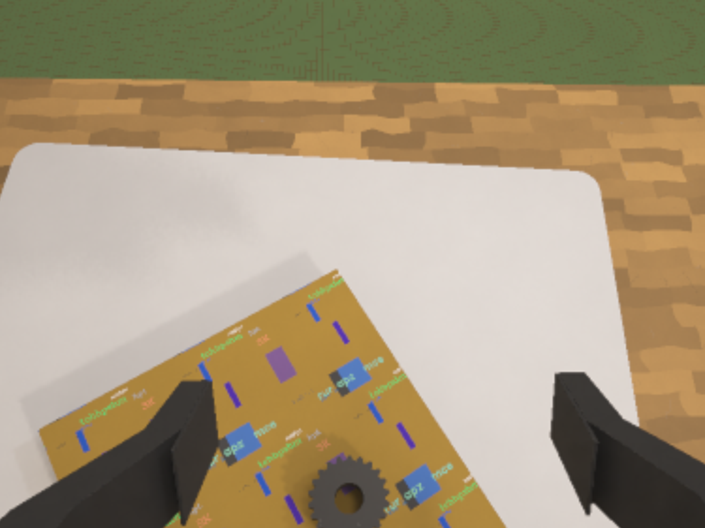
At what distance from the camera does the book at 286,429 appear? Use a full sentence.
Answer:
In camera coordinates, the book at 286,429 has a depth of 31 centimetres.
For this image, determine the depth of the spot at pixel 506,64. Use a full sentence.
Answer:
The distance from the camera to the spot at pixel 506,64 is 151 centimetres.
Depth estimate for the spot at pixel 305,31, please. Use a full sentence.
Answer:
The camera's distance to the spot at pixel 305,31 comes out to 155 centimetres.
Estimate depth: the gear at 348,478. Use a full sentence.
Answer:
The distance from the camera to the gear at 348,478 is 28 centimetres.
